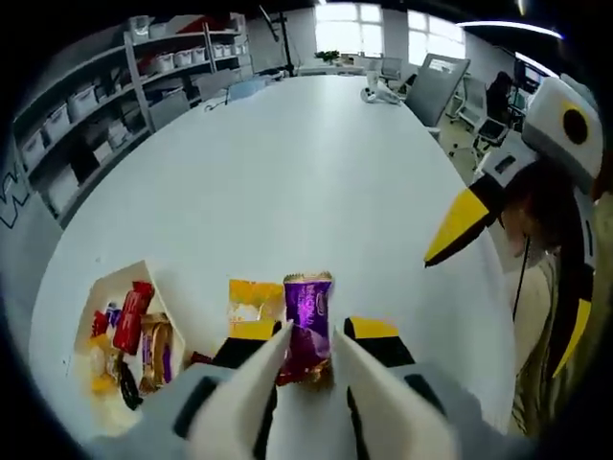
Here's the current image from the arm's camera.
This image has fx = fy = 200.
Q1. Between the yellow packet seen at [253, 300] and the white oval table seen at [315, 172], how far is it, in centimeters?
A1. Roughly 18.9 cm.

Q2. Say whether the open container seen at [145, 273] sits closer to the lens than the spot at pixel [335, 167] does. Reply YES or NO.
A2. YES

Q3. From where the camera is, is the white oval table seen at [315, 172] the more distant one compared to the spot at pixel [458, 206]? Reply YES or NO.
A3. YES

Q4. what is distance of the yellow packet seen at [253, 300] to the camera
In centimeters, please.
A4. 14.4 cm, roughly.

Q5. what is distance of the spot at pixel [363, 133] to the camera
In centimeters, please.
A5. It's about 35.3 cm away.

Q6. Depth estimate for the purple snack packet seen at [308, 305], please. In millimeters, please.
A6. Around 138 mm.

